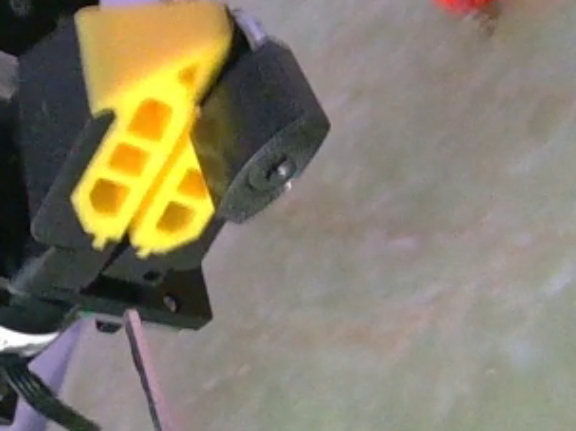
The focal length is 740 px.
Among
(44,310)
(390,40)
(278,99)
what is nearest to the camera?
(278,99)

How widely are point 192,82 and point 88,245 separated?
0.051 meters

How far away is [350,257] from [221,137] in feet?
0.641

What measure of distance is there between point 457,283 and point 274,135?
0.159m

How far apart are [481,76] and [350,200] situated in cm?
8.4

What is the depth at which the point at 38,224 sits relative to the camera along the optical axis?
0.593ft

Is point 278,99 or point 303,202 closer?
point 278,99

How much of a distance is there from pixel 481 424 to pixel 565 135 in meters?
0.106

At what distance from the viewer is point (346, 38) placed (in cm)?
43.8

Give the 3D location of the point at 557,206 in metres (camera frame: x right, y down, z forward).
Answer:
(0.092, -0.003, 0.269)

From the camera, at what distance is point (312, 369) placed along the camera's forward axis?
34.6 centimetres

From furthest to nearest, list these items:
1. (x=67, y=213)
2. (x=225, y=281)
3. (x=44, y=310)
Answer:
(x=225, y=281), (x=44, y=310), (x=67, y=213)

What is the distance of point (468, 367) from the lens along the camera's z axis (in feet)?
0.890

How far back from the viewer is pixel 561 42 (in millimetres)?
299

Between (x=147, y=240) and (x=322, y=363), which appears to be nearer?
(x=147, y=240)

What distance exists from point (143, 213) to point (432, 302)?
145mm

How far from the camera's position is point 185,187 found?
7.77 inches

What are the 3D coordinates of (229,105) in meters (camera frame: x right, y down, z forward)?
(-0.014, -0.025, 0.171)

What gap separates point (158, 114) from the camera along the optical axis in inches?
7.21

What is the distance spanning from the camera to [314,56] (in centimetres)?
46.5

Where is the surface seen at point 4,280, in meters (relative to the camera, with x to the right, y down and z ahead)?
(-0.079, 0.018, 0.199)

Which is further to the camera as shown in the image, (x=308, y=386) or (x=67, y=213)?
(x=308, y=386)

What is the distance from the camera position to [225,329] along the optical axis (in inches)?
16.84
